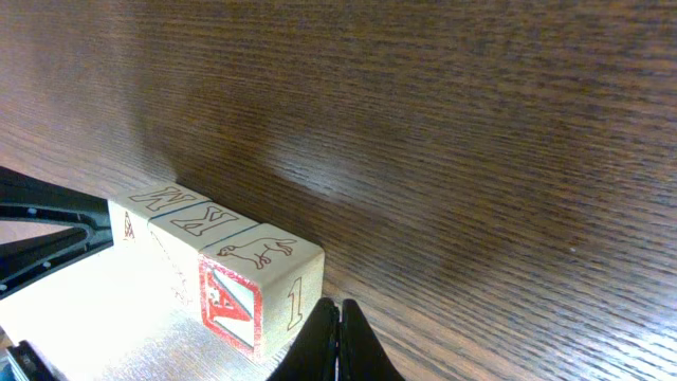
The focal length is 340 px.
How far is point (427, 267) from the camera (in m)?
0.099
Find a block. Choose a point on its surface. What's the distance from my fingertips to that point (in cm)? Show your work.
Where the fingertips would meet: pixel (334, 315), depth ≈ 9.5 cm
Block: pixel (261, 266), depth ≈ 10.6 cm
Ahead = object depth - fingertip depth = 10.6 - 9.5 = 1.1 cm
Right of the fingertips ≈ -2.3 cm
Down from the fingertips ≈ -1.1 cm
Straight-line distance = √(ahead² + right² + down²) = √(1.1² + (-2.3)² + (-1.1)²) = 2.8 cm
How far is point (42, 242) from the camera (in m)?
0.145
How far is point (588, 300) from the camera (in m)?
0.078
